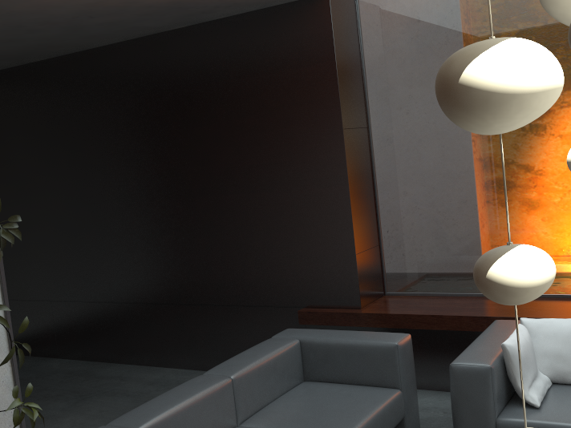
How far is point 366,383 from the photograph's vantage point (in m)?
4.39

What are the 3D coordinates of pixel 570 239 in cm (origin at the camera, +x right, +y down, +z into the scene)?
(203, 18, 506)

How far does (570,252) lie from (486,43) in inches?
189

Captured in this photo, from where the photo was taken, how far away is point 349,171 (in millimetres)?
5410

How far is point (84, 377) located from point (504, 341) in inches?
166

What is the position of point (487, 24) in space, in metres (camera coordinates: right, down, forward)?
(1.47, -1.39, 5.16)

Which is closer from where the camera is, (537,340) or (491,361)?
(491,361)

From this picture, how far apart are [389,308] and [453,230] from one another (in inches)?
30.9

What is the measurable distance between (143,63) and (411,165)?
2.52 meters

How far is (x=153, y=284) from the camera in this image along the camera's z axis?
21.5 feet

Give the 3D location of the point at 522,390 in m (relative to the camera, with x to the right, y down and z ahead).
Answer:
(0.24, 0.18, 0.72)

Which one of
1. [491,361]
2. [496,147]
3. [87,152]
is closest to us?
[491,361]

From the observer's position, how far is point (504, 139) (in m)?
5.21

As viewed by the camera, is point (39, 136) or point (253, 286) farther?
point (39, 136)

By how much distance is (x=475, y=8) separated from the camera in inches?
204

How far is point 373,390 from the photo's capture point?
4.27 m

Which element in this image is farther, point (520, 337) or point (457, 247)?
point (457, 247)

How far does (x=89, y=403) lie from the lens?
19.2 feet

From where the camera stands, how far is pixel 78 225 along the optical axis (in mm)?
6954

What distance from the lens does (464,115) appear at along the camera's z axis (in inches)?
26.3

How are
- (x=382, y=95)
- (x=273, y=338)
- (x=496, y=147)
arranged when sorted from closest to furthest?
(x=273, y=338) < (x=496, y=147) < (x=382, y=95)

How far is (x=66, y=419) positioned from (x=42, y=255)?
2.26m

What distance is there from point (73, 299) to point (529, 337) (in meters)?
4.70
